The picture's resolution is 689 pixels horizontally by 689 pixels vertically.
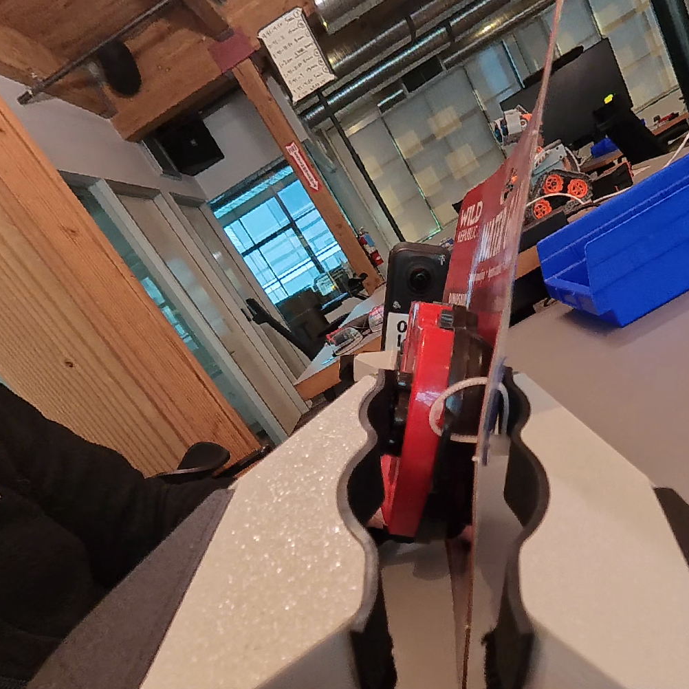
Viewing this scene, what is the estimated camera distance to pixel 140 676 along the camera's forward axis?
0.211 ft

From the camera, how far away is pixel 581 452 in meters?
0.093

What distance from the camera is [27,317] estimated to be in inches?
33.07

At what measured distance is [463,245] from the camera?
0.214m

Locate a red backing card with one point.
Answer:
[489, 269]

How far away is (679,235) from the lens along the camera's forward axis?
0.545 m

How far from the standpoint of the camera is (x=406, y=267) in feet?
1.264

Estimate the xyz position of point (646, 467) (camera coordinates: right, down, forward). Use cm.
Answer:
(19.9, 8.0, 32.4)

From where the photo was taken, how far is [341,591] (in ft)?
0.235

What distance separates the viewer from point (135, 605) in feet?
0.244

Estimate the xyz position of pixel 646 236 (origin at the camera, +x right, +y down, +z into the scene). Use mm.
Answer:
(317, -111, 548)
